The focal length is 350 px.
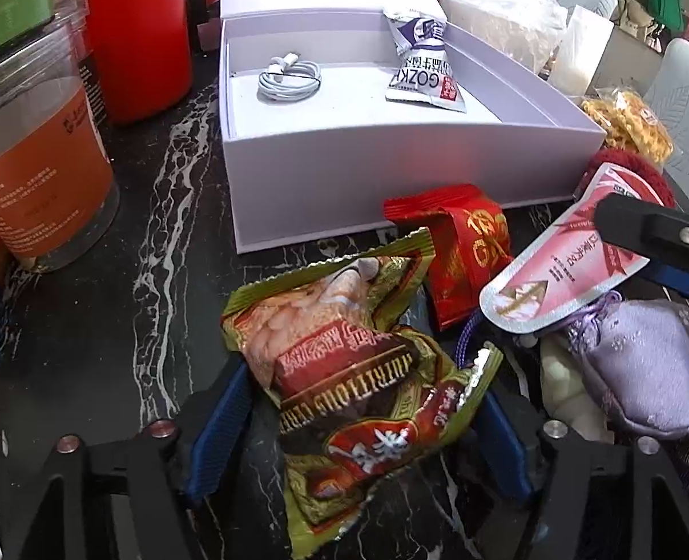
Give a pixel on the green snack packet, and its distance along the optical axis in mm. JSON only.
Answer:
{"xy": [357, 387], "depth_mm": 87}

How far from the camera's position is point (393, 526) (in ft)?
0.315

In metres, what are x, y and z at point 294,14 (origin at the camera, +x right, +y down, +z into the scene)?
(-0.046, -0.232, 0.241)

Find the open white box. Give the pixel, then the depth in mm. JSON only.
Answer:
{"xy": [357, 176], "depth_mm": 142}

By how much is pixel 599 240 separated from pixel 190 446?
0.165 meters

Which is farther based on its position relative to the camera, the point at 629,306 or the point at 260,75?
the point at 260,75

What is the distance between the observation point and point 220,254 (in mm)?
155

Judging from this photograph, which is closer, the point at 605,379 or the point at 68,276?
the point at 605,379

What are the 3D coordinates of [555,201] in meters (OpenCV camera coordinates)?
(0.141, -0.051, 0.200)

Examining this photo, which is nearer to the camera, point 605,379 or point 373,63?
point 605,379

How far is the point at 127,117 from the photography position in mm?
210

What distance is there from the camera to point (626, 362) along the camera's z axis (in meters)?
0.073

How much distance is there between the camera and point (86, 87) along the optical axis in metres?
0.151

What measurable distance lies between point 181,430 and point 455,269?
109 millimetres

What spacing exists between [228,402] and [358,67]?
31.0 cm

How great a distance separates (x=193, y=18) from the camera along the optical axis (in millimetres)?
270

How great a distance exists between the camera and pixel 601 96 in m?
0.266

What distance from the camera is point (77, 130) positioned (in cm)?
11.6
